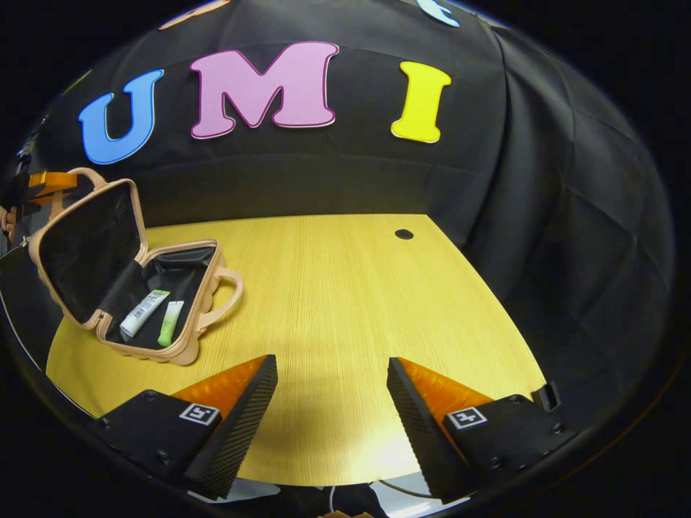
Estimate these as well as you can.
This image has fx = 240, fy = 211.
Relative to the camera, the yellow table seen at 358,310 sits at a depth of 0.43 m.
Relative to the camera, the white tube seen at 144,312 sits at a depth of 0.32 m.
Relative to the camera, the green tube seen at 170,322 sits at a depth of 0.34 m.
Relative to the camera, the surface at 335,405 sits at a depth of 0.27 m.
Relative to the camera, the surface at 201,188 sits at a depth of 0.54 m.
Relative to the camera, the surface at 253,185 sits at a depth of 0.57 m.
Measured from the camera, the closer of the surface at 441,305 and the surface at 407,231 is the surface at 441,305.
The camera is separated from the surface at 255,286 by 0.46 m.
